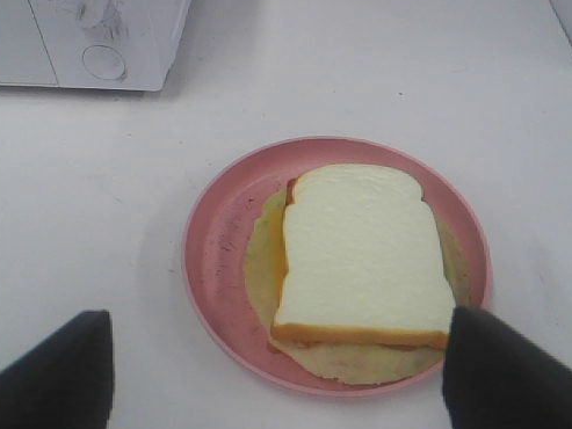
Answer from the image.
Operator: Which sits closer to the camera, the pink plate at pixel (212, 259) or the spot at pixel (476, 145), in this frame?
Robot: The pink plate at pixel (212, 259)
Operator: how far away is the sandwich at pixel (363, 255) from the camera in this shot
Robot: Approximately 36.4 centimeters
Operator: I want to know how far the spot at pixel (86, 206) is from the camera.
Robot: Approximately 45.2 centimeters
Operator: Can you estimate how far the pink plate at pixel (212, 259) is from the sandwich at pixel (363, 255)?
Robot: Approximately 11.4 centimeters
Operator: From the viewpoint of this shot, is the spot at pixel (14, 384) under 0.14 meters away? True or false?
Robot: True
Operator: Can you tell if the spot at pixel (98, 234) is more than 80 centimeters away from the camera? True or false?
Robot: False
